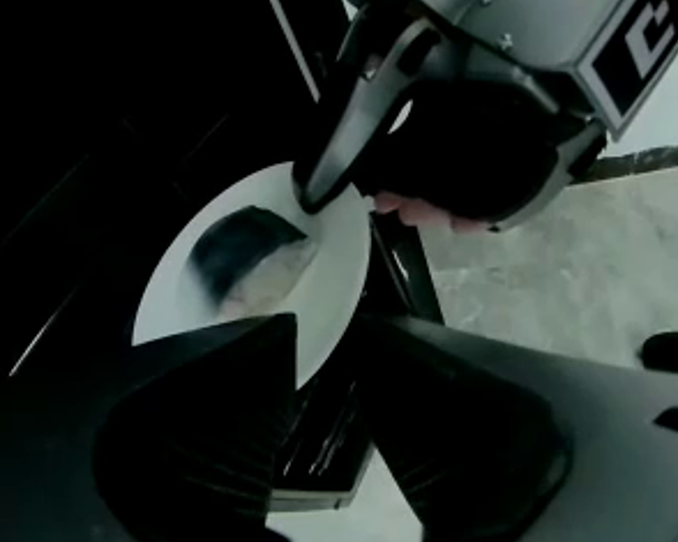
Q: How far from the camera would you say point (589, 33) is? (Unit: millimeters) Roughly is fine.
A: 62 millimetres
Q: Camera distance of point (637, 192)? (Unit: millimeters) Roughly is fine.
A: 756 millimetres
Q: camera to point (522, 231) distance pls
(Unit: millimeters) Roughly is fine.
A: 835 millimetres
Q: How far does the camera sit from point (570, 155)? (Unit: millimeters) Roughly is fine.
A: 114 millimetres
Q: Say the depth of point (543, 264). (Unit: millimeters) Roughly is fine.
A: 781 millimetres
